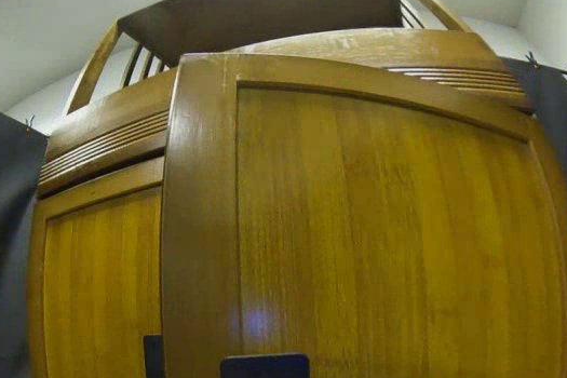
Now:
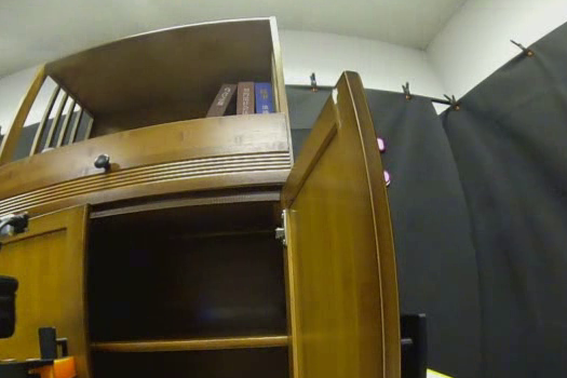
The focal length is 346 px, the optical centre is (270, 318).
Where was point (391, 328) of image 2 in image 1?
moved
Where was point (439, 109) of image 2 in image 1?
out of view
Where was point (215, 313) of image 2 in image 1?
hidden
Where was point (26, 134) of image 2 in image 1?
hidden
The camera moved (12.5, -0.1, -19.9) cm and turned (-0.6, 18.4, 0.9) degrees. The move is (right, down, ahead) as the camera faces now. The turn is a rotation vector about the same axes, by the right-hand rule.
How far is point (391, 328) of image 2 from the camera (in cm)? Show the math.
Same point in image 1: it moved, so can't triangulate
Depth by eye ≈ 16.5 cm
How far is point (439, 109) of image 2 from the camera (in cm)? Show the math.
Same point in image 1: out of view, so can't triangulate
Depth by eye ≈ 98.7 cm
